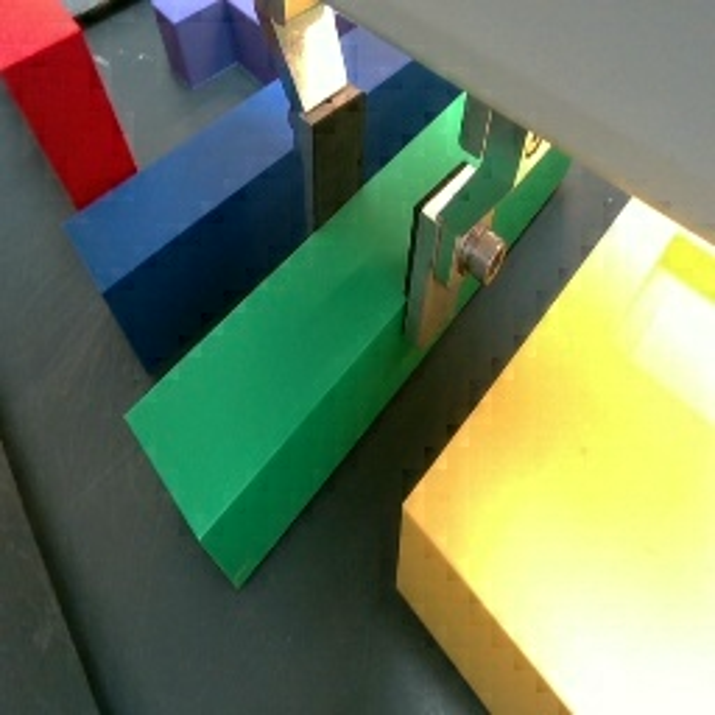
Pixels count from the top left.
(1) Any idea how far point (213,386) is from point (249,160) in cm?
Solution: 8.5 cm
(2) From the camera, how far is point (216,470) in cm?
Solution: 10.7 cm
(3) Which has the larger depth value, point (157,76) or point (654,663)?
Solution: Point (157,76)
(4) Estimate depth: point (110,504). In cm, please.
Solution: 15.1 cm
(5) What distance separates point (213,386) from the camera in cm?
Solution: 11.7 cm
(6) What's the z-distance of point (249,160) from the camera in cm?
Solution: 17.2 cm
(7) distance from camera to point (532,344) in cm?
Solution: 10.7 cm
